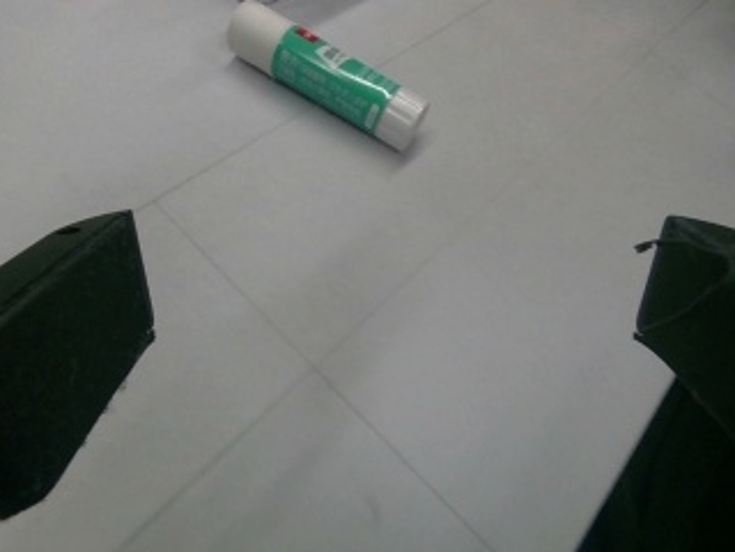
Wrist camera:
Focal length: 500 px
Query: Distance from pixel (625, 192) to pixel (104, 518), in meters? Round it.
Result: 0.27 m.
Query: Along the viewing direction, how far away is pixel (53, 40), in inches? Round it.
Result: 9 in.
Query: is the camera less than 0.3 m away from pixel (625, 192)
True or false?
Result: True.
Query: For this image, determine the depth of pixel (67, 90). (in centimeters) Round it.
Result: 21 cm.
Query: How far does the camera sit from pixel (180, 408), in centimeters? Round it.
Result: 16 cm.
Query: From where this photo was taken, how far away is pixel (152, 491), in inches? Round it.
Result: 6 in.
